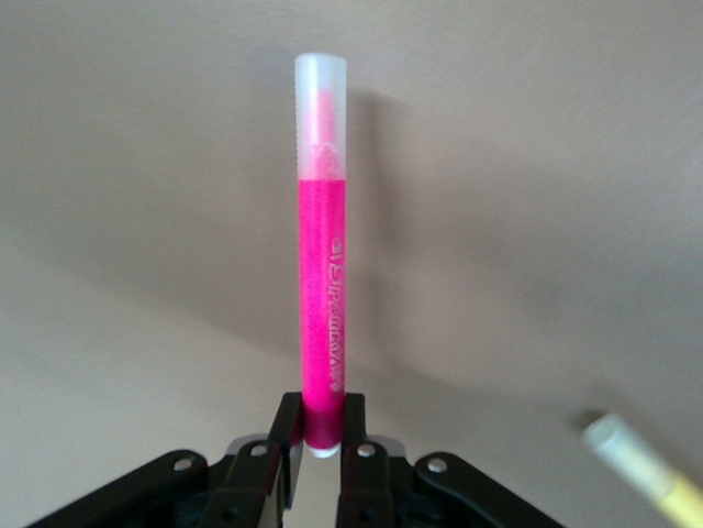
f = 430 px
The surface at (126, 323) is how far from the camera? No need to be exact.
22 centimetres

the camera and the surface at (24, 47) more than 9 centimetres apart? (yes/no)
Yes

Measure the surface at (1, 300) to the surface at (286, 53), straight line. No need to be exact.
21 centimetres

